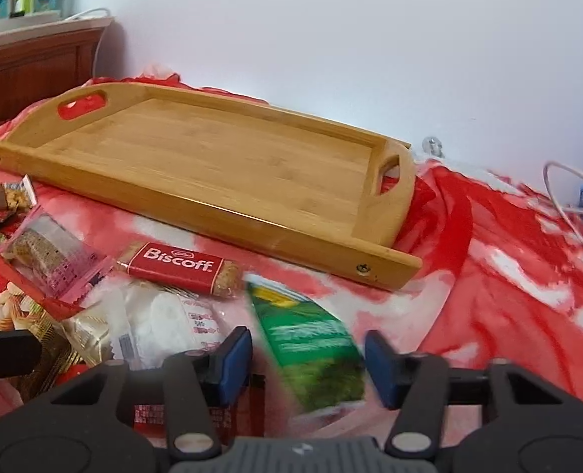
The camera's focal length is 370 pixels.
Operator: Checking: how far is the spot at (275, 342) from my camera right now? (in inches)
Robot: 5.2 inches
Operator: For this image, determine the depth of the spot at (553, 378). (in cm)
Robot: 17.1 centimeters
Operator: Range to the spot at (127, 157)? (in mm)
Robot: 288 millimeters
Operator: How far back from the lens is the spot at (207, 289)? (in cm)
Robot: 17.8 centimeters
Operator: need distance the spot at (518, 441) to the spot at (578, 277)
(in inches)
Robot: 13.6 inches
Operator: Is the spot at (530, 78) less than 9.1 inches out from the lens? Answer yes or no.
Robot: no
